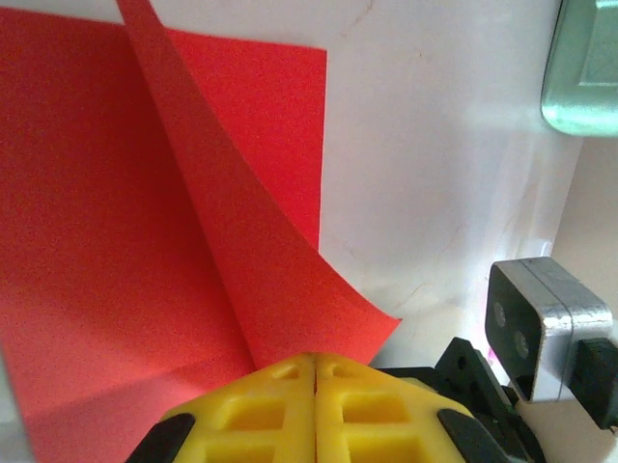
Which is further into the scene, the surface at column 299, row 108 or the surface at column 208, row 424? Answer: Looks like the surface at column 299, row 108.
the surface at column 26, row 130 or the surface at column 268, row 190 nearer to camera Answer: The surface at column 26, row 130, it seems.
Distance of the surface at column 466, row 214 from the lens? Answer: The camera is 264 millimeters from the surface at column 466, row 214.
Pick the farther one: the surface at column 123, row 170 or the surface at column 583, row 296. Answer: It's the surface at column 583, row 296.
How far apart, point to point, are the surface at column 208, row 424 and the surface at column 299, row 108? Answer: Close to 96 millimeters.
Report the point-to-point distance between the surface at column 26, row 130 and the surface at column 466, row 214. Answer: Looks like 253 millimeters.
